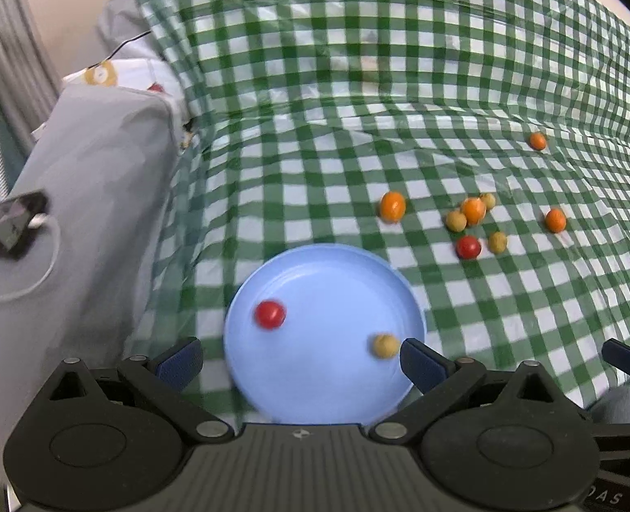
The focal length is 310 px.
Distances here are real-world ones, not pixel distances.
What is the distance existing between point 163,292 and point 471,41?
2.317 ft

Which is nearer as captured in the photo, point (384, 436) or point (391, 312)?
point (384, 436)

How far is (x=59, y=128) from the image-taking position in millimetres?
274

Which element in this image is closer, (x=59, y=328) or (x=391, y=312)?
(x=59, y=328)

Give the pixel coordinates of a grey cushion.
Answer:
(99,190)

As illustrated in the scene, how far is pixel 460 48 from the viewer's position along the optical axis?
0.465 metres

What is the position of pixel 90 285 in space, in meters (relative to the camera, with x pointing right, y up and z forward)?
(-0.214, -0.027, 0.232)

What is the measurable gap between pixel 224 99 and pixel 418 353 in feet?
1.833

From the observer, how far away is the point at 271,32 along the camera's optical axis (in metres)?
0.436

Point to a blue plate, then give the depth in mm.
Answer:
[332, 386], 270 mm

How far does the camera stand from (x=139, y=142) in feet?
1.127

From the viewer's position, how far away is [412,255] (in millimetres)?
359

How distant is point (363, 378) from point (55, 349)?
284 millimetres

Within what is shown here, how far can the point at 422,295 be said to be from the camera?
326 mm

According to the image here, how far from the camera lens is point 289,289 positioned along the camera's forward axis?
1.073ft

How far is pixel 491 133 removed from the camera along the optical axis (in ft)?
1.642

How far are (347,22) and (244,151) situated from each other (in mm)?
315

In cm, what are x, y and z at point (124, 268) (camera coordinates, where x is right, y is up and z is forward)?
(-21.9, -1.3, 30.0)

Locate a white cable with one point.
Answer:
(58,241)

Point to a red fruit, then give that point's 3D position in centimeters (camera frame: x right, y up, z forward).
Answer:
(270, 314), at (-4.4, -5.7, 29.2)

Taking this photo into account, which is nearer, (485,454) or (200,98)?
(485,454)

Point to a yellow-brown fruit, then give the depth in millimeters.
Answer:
(384, 346), 276 millimeters
